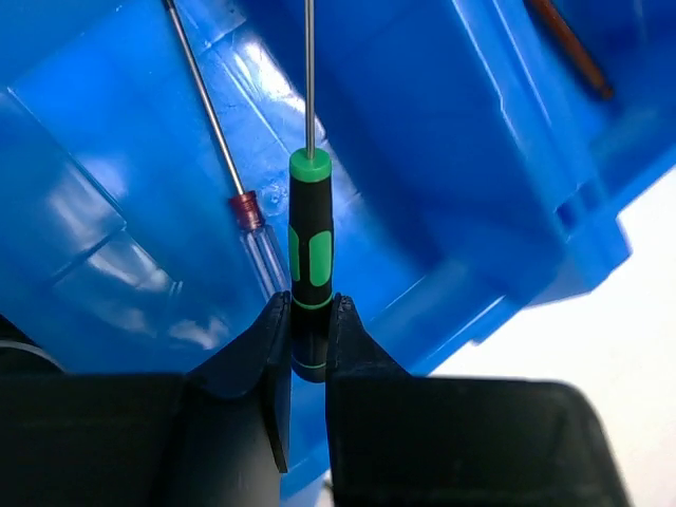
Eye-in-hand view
The range from the camera to point (593, 385) is 32 cm.
The range from the camera to point (106, 130) is 19 cm.
The range from the camera to point (174, 257) is 21 cm.
The range from the camera to point (217, 72) is 20 cm.
The range from the camera to point (154, 294) is 21 cm.
The range from the camera to point (81, 38) is 18 cm.
The camera depth at point (152, 157) is 20 cm.
The Euclidean distance from point (217, 72) to point (154, 294) measures 11 cm.
